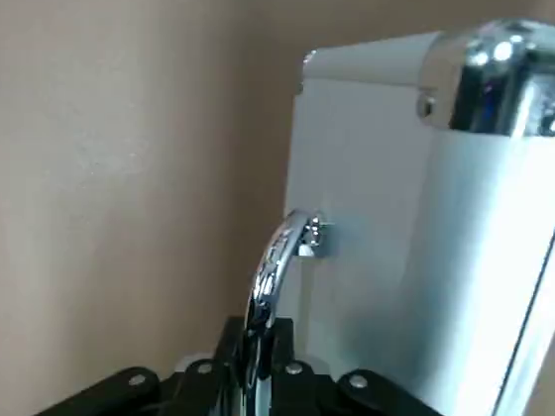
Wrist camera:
(1) the depth at point (295,156)? I need it in centimeters. Roughly is fine. Format: JSON
Solution: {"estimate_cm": 23}
(2) how much further is point (197,355) than point (261,101) from the cam
I need it in centimeters. Roughly is fine. Format: JSON
Solution: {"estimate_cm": 9}
(3) Tell me how far into the scene point (501,152) sits, measured from the camera. I need it in centimeters. Roughly is fine. Format: JSON
Solution: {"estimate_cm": 11}
(4) What distance is there between point (210,210) and point (295,156)? I need it in centimeters. Roughly is fine. Format: JSON
Solution: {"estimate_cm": 17}
(5) Work out how far point (544,55) is from the camera's viewpoint. I need it in centimeters. Roughly is fine. Format: JSON
Solution: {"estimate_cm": 10}
(6) Which object lies further away from the lens, point (210,210) or point (14,374)? Format: JSON
Solution: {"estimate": "point (14,374)"}
